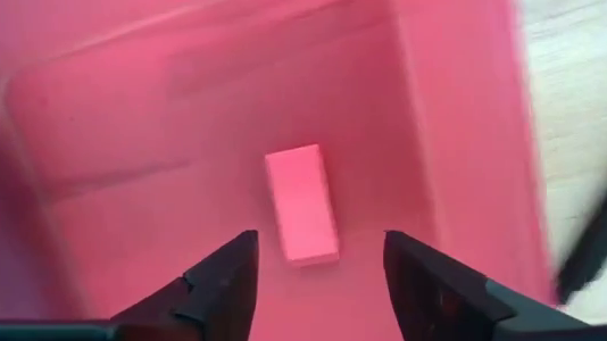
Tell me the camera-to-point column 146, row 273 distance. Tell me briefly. Roughly 167 mm from the viewpoint.
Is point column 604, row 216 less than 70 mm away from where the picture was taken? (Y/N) N
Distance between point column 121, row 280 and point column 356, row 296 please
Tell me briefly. Roughly 110 mm in a straight line.
